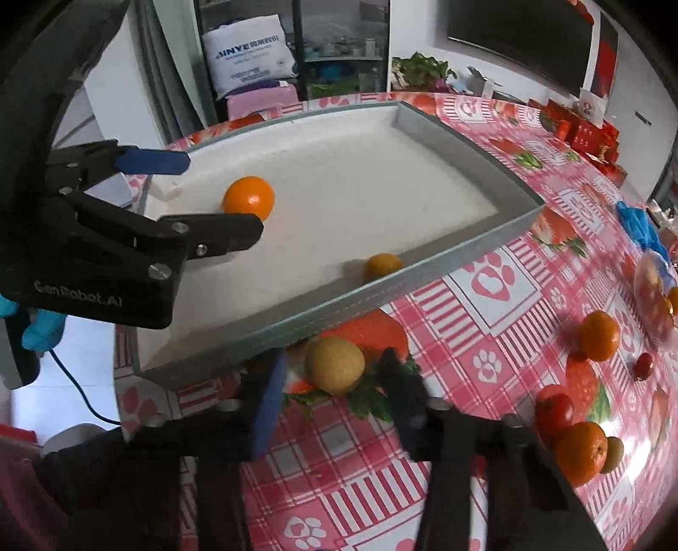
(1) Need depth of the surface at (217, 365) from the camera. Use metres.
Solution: About 0.110 m from the camera.
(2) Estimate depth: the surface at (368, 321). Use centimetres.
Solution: 14.1 cm.
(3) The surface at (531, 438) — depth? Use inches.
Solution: It's roughly 2.0 in from the lens.
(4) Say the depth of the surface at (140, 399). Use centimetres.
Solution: 11.2 cm.
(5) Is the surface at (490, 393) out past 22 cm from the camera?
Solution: no
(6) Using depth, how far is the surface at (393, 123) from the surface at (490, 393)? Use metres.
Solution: Close to 0.304 m.
